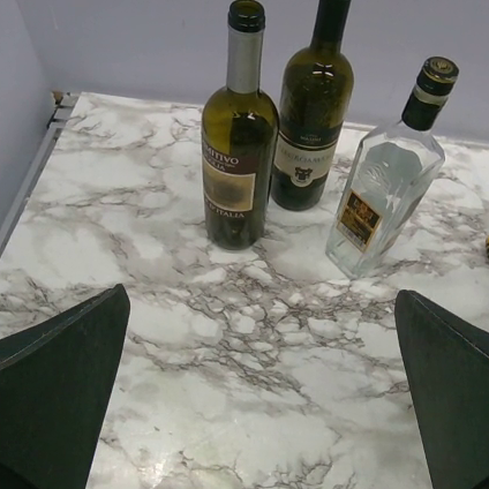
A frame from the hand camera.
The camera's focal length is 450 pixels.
[request] In a 1x2 grid whose cells are indexed by decreasing x, which cell contains the label at [359, 223], column 0 or column 1?
[reply] column 0
[request] If the next step is grabbing the label at [359, 223], which way, right or left in the camera image, should the gripper head?
[reply] right
